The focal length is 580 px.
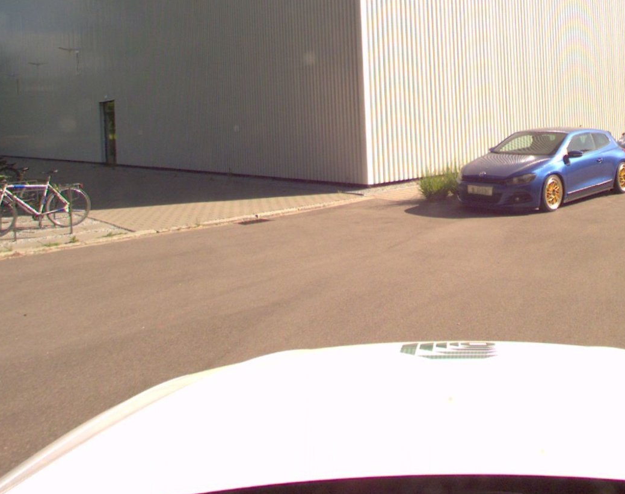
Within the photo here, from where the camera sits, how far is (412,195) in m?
12.1

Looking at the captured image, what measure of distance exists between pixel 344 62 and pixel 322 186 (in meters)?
2.98

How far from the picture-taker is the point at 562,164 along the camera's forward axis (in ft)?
31.2

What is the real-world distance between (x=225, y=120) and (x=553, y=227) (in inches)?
503

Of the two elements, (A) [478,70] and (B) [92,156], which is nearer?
(A) [478,70]

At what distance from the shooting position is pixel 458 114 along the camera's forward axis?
14497 mm

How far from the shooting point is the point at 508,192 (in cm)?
905

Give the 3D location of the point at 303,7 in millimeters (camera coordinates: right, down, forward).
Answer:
(-260, -5857, 14237)

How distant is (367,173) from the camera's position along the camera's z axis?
519 inches

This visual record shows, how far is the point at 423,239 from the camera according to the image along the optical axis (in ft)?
24.8

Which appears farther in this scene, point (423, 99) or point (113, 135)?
point (113, 135)

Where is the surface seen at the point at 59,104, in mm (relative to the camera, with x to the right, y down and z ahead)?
(-13603, -7938, 35128)

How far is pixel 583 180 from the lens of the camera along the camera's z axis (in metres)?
9.77

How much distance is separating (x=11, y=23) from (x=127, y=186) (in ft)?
109

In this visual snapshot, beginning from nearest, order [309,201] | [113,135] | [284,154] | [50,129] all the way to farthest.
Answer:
[309,201]
[284,154]
[113,135]
[50,129]

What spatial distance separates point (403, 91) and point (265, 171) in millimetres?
5082

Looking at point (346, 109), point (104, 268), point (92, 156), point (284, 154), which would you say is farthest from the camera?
point (92, 156)

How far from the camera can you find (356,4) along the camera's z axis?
41.0 feet

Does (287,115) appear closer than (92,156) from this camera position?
Yes

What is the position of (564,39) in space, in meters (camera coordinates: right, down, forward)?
(7.99, -6.36, 16.75)

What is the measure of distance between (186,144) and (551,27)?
42.6ft

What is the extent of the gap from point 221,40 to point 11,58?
33.8 m

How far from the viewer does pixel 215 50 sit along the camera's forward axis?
1860 cm
